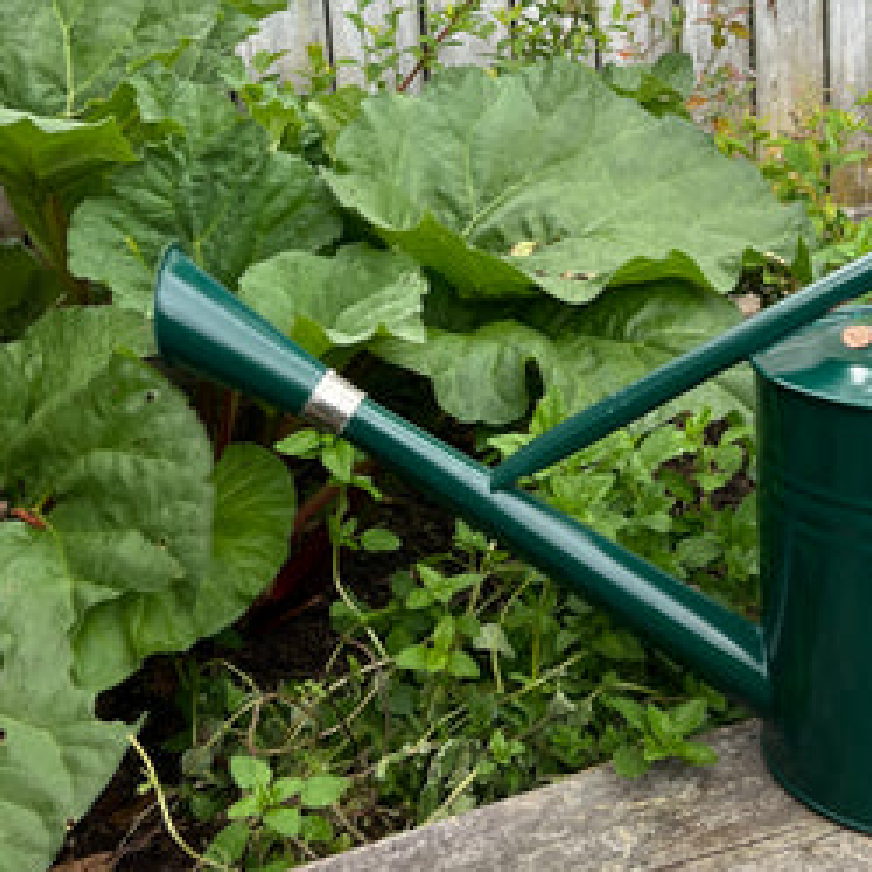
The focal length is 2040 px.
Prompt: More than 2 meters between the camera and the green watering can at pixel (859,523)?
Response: no

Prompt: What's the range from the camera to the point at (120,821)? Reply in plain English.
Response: It's roughly 1.23 meters from the lens.

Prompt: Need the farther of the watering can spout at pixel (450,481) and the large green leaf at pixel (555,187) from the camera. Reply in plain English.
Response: The large green leaf is deeper.

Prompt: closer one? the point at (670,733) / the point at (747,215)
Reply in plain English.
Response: The point at (670,733), by the look of it.

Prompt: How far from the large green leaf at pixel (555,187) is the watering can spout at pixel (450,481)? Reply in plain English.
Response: Approximately 0.38 meters.

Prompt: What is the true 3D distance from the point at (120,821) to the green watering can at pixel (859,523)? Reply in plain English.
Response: Somewhere around 0.50 meters.

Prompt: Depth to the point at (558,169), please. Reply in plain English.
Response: Around 1.46 meters.

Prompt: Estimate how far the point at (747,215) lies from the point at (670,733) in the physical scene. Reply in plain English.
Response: About 0.41 meters.

